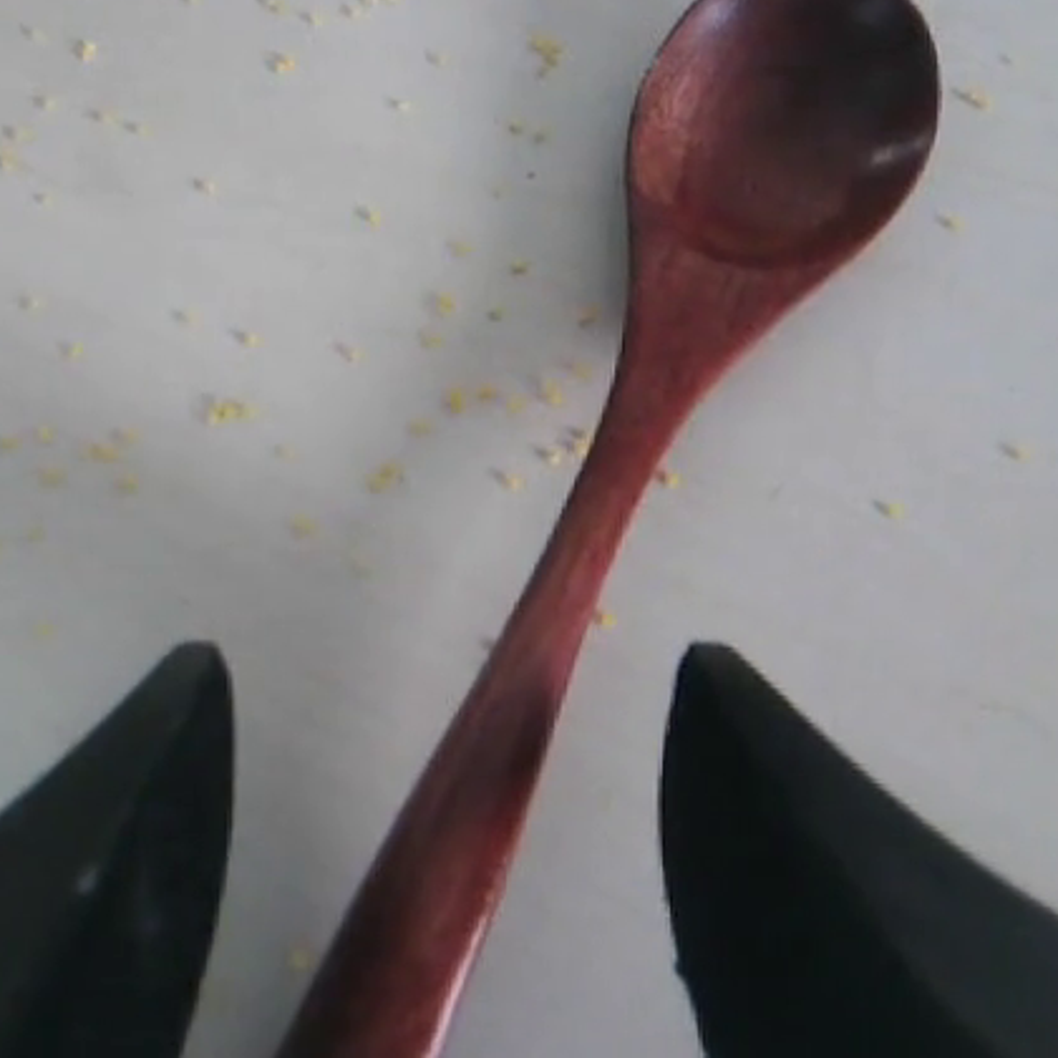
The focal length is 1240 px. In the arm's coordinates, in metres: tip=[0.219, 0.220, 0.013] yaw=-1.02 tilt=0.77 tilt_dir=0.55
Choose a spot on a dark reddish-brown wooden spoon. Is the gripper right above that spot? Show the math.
Dark reddish-brown wooden spoon: pixel (782, 137)
Going straight down, the gripper lands at: (452, 755)
Offset right in the picture ~ 0.045 m
Offset up in the picture ~ 0.086 m
Picture right, in the arm's axes = (cos(yaw), sin(yaw)) = (cos(-1.02), sin(-1.02)) = (0.523, -0.852)
Picture up, in the arm's axes = (-sin(yaw), cos(yaw)) = (0.852, 0.523)
Move = offset right * picture right + offset up * picture up = 0.045 * (0.523, -0.852) + 0.086 * (0.852, 0.523) = (0.097, 0.007) m
Goal = tip + move = (0.219, 0.220) + (0.097, 0.007) = (0.316, 0.227) m
Length of the move = sqrt(0.097**2 + 0.007**2) = 0.097 m
Lined up (within 0.02 m)? 0.097 >= 0.02, so no
